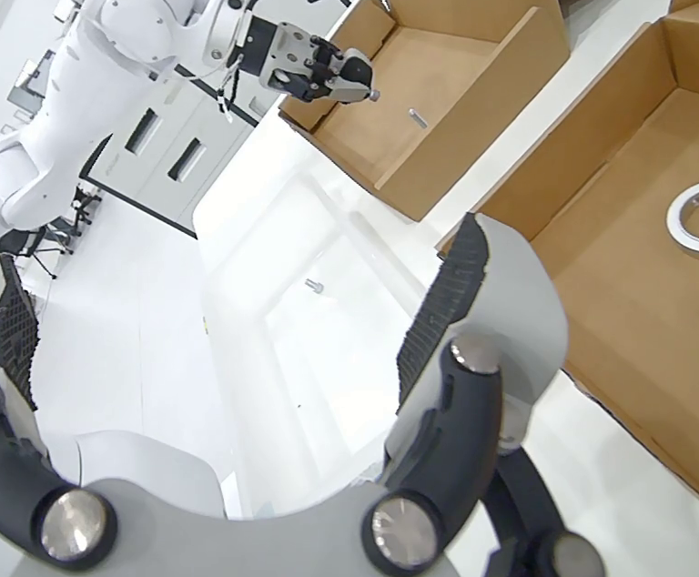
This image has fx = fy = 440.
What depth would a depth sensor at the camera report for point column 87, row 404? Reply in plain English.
Approximately 250 centimeters.

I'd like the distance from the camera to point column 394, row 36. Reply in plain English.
Depth: 63 centimeters.

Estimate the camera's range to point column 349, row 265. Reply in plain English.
Its depth is about 51 centimeters.

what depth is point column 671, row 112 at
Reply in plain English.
Around 35 centimeters.

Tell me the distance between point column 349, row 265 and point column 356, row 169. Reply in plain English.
~13 centimeters

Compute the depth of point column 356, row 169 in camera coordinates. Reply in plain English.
It's roughly 55 centimeters from the lens.

